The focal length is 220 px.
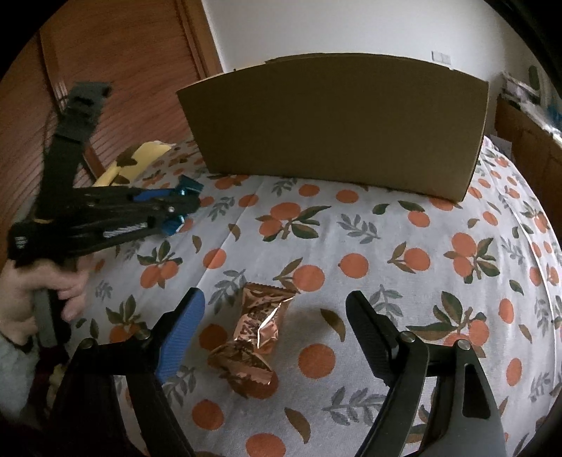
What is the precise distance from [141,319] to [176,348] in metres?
0.096

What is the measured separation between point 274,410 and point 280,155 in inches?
8.47

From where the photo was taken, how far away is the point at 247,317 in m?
0.113

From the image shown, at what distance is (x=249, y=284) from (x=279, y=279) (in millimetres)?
22

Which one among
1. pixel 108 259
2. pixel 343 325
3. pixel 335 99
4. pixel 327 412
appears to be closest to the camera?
pixel 327 412

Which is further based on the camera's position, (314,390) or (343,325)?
(343,325)

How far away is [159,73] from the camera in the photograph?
0.630 meters

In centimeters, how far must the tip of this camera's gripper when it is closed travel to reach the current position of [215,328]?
4.9

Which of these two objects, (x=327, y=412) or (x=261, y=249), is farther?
(x=261, y=249)

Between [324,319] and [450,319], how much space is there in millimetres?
87

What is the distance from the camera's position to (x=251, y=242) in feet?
0.582

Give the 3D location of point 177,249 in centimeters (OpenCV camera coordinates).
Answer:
(-9.2, 1.5, 19.0)

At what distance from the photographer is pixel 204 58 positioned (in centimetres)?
80.0

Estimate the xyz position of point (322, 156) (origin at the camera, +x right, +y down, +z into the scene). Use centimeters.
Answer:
(4.5, -7.2, 19.3)

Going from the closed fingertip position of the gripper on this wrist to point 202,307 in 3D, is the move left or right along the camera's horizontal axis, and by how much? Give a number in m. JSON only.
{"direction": "left", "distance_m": 0.042}

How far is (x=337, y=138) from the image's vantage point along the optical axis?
6.76 inches

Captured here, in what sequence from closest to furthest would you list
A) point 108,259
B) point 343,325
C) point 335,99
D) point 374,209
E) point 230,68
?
point 343,325 < point 335,99 < point 374,209 < point 108,259 < point 230,68

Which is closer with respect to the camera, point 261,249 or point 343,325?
point 343,325

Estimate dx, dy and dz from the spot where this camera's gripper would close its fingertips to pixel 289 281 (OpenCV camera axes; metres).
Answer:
(0.009, -0.004, 0.016)

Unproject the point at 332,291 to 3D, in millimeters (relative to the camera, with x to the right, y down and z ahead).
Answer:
(37, 37, 133)

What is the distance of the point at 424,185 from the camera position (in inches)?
6.49

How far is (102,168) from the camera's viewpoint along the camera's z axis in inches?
21.37

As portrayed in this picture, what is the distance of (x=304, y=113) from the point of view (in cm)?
16.4

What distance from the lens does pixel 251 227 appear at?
0.189 meters

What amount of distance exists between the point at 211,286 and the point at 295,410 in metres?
0.105

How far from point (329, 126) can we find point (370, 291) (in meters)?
0.136

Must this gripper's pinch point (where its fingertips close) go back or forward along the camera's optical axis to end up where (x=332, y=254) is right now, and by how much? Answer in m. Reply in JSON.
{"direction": "forward", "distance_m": 0.024}
